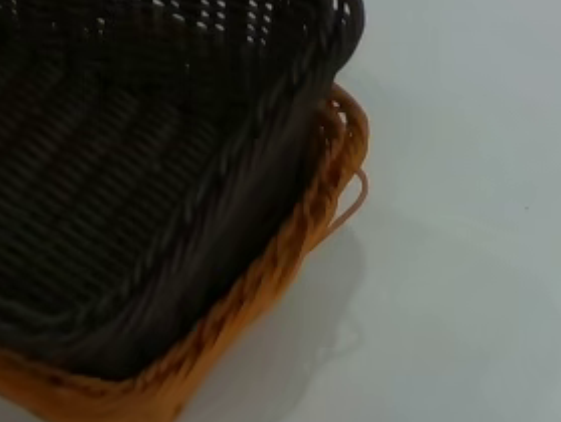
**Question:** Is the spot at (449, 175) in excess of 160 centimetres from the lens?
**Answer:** No

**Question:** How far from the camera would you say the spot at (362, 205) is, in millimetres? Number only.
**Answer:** 616

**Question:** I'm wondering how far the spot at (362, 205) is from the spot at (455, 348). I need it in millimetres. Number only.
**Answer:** 94

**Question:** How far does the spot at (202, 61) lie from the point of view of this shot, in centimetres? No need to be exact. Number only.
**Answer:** 58

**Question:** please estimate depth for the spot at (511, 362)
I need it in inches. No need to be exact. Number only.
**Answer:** 22

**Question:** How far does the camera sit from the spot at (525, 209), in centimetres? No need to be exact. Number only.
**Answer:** 61

